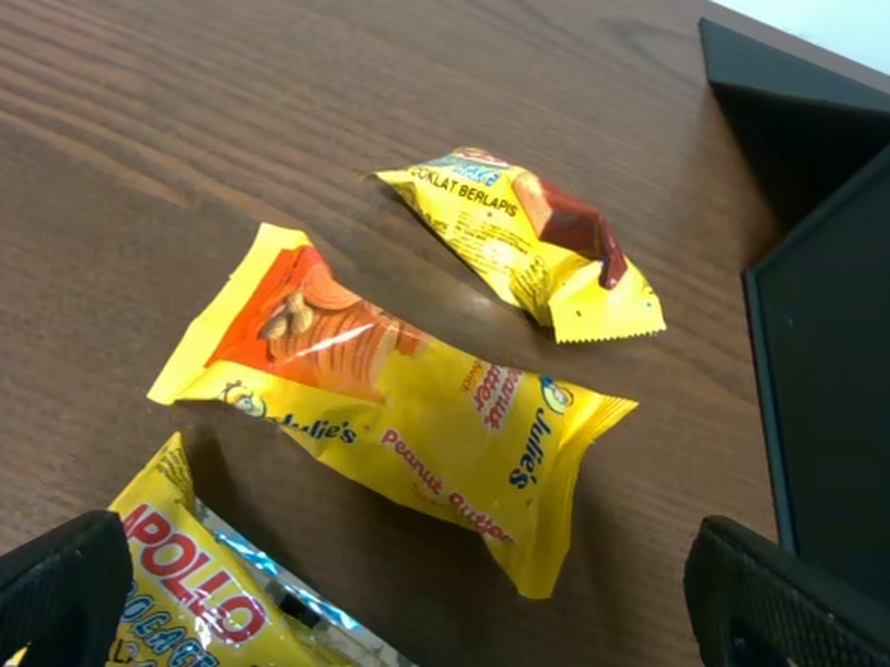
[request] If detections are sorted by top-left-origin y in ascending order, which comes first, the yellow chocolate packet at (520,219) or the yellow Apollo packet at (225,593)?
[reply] the yellow chocolate packet
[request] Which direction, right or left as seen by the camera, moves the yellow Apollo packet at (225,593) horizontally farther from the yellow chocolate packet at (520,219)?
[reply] left
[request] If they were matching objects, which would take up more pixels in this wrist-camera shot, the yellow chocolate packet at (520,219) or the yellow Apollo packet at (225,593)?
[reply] the yellow Apollo packet
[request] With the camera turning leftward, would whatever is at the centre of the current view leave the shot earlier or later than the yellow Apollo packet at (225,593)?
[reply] earlier
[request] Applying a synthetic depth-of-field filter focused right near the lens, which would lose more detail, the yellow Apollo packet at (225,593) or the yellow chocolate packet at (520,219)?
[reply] the yellow chocolate packet
